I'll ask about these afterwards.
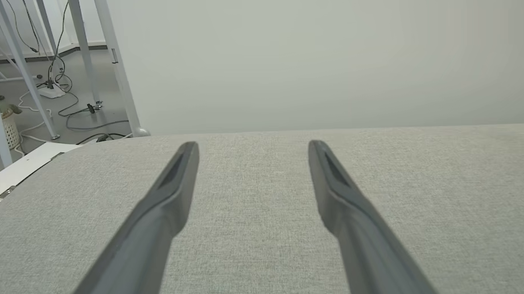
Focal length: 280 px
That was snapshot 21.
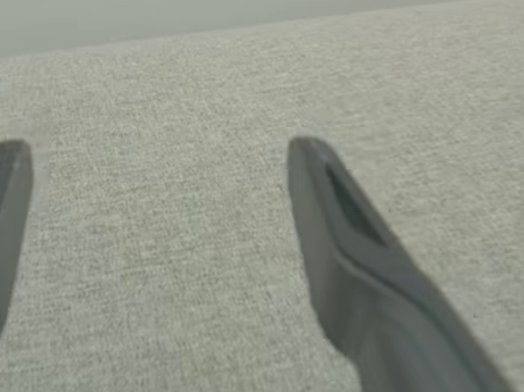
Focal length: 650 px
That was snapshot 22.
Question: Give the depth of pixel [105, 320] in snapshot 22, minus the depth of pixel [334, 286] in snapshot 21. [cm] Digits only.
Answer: -5.3

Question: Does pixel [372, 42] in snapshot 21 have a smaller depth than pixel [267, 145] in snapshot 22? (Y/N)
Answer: N.

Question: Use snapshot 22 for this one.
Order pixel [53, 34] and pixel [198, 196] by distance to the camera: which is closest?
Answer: pixel [198, 196]

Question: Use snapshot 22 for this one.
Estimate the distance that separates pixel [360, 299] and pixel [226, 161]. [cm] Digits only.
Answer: 14.6

